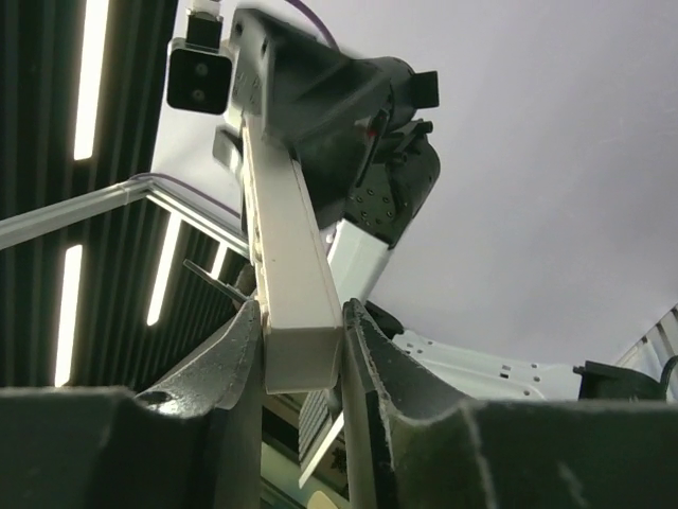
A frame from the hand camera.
Comparing how far the spot at (25, 117) and the spot at (444, 174) are from the camera, the farther is the spot at (25, 117).
Measured from the camera, the spot at (191, 310) is 438.9 centimetres away.
The distance separating the spot at (641, 439) and the spot at (251, 330) is roughly 9.0 centimetres.
By my estimate, the spot at (251, 330) is 11.2 centimetres from the camera.
Along the camera's viewing axis, the spot at (426, 213) is 75.9 centimetres out.
